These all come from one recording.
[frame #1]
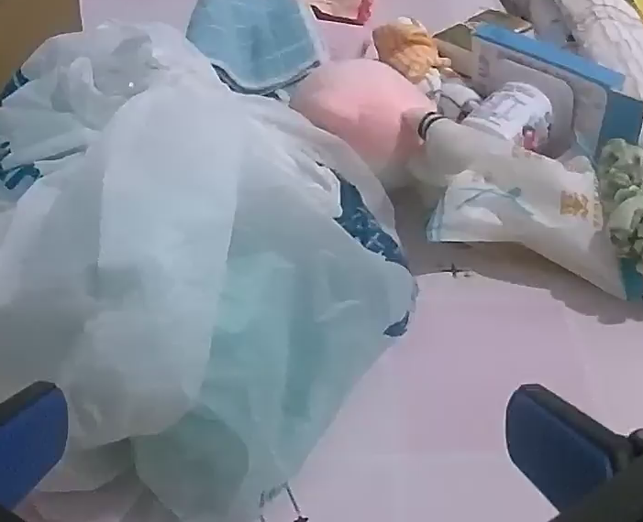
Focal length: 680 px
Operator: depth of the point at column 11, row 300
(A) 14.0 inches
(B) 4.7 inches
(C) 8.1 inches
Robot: (C) 8.1 inches
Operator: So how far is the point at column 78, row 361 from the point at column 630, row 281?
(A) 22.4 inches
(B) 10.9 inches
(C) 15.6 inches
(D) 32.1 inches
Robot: (B) 10.9 inches
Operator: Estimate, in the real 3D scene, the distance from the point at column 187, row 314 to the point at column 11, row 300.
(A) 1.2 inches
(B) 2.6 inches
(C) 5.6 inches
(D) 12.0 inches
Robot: (B) 2.6 inches
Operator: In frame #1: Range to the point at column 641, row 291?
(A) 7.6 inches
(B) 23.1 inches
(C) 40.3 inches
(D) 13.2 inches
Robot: (D) 13.2 inches
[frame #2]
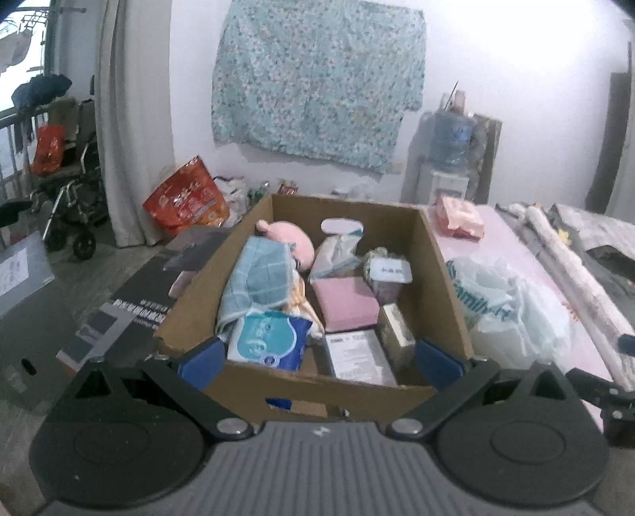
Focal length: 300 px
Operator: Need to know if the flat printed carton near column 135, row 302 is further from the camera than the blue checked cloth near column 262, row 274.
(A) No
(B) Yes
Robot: (B) Yes
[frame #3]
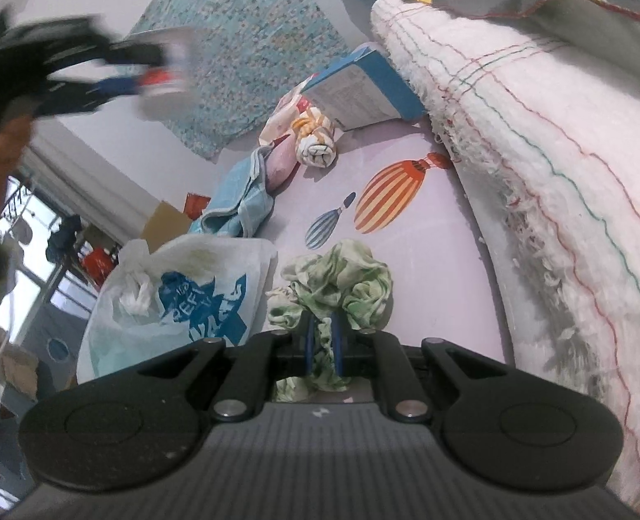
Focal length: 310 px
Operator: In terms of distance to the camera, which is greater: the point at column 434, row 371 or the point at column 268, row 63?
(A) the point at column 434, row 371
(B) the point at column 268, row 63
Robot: (B) the point at column 268, row 63
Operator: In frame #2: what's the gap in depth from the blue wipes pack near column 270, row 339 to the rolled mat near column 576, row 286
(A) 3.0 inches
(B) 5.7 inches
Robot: (B) 5.7 inches
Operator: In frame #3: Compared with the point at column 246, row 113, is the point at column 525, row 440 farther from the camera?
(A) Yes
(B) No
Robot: (B) No
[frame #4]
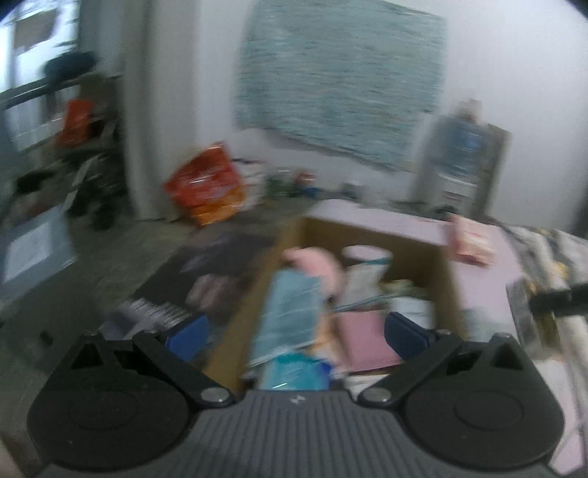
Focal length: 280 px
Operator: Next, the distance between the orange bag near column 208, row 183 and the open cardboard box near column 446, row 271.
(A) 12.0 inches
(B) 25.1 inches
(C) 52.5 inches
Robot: (C) 52.5 inches
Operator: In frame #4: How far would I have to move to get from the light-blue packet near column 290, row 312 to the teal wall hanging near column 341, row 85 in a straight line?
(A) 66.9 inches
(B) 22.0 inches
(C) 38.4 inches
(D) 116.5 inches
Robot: (A) 66.9 inches
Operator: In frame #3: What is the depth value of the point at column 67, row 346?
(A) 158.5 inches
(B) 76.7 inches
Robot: (B) 76.7 inches
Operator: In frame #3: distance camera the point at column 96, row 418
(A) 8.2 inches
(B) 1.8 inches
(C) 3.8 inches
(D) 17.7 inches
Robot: (B) 1.8 inches
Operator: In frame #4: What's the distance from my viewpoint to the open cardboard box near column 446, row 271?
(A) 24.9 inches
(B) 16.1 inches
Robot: (B) 16.1 inches
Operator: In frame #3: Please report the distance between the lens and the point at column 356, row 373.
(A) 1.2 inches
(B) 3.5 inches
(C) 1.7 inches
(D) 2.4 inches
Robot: (B) 3.5 inches
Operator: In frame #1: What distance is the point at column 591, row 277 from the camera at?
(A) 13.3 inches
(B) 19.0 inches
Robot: (A) 13.3 inches
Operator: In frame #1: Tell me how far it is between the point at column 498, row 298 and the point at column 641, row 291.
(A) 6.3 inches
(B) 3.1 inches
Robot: (B) 3.1 inches
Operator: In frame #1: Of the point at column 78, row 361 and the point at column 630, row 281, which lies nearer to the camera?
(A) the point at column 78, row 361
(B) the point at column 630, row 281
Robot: (A) the point at column 78, row 361
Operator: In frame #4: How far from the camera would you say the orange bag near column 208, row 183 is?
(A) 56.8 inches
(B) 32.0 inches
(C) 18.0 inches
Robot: (A) 56.8 inches
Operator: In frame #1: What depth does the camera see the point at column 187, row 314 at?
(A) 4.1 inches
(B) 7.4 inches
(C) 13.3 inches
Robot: (B) 7.4 inches
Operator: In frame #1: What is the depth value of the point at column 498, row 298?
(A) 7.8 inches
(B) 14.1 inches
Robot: (B) 14.1 inches
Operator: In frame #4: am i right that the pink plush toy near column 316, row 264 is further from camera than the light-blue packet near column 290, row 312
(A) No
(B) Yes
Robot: (B) Yes
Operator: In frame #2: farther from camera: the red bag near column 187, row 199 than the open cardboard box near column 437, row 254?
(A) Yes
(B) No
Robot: (A) Yes
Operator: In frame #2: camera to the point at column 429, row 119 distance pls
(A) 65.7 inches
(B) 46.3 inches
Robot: (A) 65.7 inches
